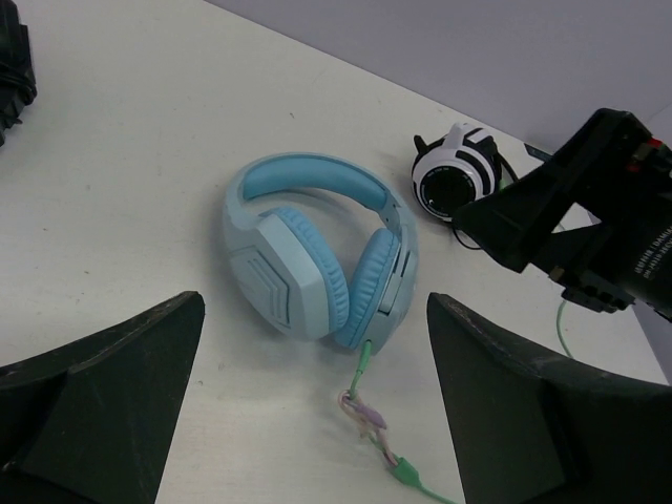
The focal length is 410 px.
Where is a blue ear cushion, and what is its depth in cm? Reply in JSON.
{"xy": [368, 284], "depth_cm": 32.8}
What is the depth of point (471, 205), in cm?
29.3
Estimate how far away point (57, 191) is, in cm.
33.8
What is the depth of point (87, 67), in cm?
41.5
